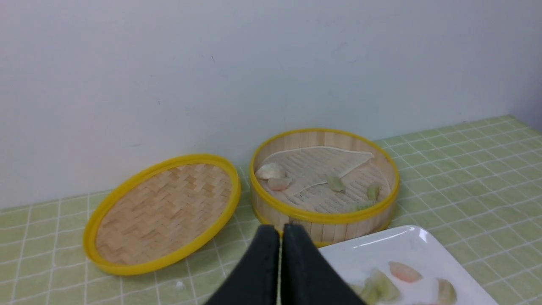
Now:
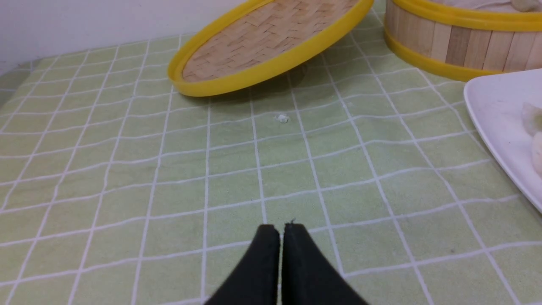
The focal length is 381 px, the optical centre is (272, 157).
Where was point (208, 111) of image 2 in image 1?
[120, 280]
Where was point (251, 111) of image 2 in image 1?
[155, 279]
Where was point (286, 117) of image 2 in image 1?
[182, 285]
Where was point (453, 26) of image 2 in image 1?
[289, 216]
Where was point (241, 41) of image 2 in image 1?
[144, 206]
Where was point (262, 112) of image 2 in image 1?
[164, 280]
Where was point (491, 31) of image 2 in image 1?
[311, 223]
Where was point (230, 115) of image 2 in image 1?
[139, 284]
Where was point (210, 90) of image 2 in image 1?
[124, 273]
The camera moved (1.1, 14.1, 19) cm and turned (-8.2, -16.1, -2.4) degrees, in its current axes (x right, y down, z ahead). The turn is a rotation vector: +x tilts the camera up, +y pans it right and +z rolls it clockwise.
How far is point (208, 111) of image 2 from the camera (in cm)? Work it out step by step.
In image 1: (120, 280)
Lens distortion: small
Without the rotation = (120, 280) rotated by (8.2, 16.1, 2.4) degrees = (234, 212)
Shift in y = 212 - 111 = 101 px
Pixels from centre = 212 - 157 = 55 px
Depth = (focal length * move down - pixels from centre * move ahead) / shift = (381 * 14.1 - 55 * 19) / 101 = (5372.1 - 1045) / 101 = 4327.1 / 101 = 42.8 cm
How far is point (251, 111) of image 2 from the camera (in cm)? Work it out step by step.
In image 1: (155, 279)
Lens distortion: small
Without the rotation = (155, 279) rotated by (8.2, 16.1, 2.4) degrees = (264, 214)
Shift in y = 214 - 111 = 103 px
Pixels from centre = 214 - 157 = 57 px
Depth = (focal length * move down - pixels from centre * move ahead) / shift = (381 * 14.1 - 57 * 19) / 103 = (5372.1 - 1083) / 103 = 4289.1 / 103 = 41.6 cm
